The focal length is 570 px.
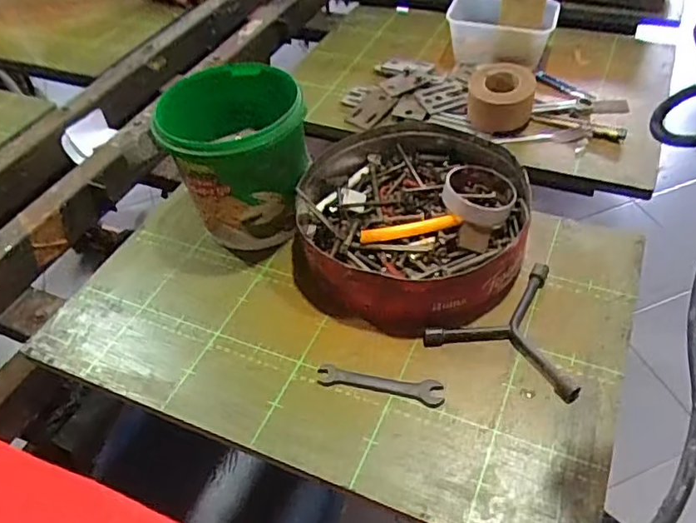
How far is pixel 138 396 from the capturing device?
58.1 centimetres

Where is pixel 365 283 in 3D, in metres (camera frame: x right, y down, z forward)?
(0.018, 0.022, 0.577)

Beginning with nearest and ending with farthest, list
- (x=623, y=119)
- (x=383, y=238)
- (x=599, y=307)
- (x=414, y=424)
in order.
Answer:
(x=414, y=424), (x=599, y=307), (x=383, y=238), (x=623, y=119)

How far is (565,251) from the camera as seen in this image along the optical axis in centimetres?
64.4

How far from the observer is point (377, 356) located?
0.585 m

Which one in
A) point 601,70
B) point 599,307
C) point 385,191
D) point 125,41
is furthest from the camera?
point 125,41

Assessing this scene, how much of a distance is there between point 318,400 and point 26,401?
916 mm

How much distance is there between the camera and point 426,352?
0.575m

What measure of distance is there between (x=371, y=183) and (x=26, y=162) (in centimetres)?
48.5

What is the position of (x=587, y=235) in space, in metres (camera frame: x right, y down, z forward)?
(0.281, -0.031, 0.660)

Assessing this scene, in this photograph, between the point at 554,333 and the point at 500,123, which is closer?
the point at 554,333

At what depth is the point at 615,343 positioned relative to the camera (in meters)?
0.562

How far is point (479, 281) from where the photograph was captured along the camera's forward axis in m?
0.575

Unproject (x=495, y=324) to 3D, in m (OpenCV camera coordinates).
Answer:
(0.153, 0.065, 0.589)

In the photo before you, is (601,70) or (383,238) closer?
(383,238)

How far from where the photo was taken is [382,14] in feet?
3.373

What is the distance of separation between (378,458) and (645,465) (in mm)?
1147

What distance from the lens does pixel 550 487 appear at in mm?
476

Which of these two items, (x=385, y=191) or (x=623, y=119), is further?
(x=623, y=119)

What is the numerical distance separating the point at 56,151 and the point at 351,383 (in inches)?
22.90

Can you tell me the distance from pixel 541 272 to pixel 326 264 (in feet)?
0.762

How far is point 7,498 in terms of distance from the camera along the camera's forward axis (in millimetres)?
525

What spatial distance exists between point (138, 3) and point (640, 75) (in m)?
0.941
